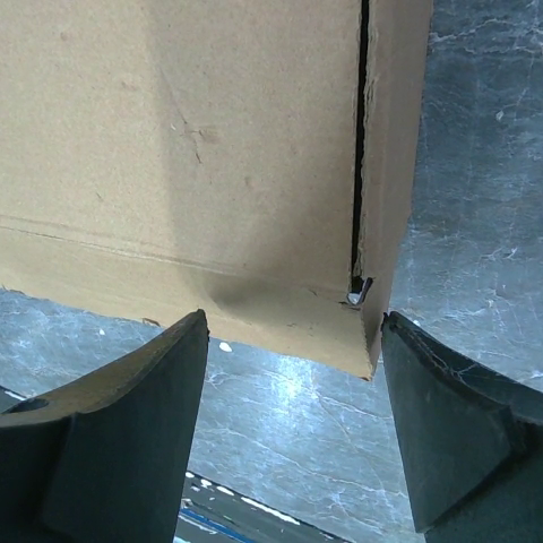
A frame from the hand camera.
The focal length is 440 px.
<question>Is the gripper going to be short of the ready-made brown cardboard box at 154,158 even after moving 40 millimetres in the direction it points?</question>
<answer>No.</answer>
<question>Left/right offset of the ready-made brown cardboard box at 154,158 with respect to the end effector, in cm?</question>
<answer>left 3.8</answer>
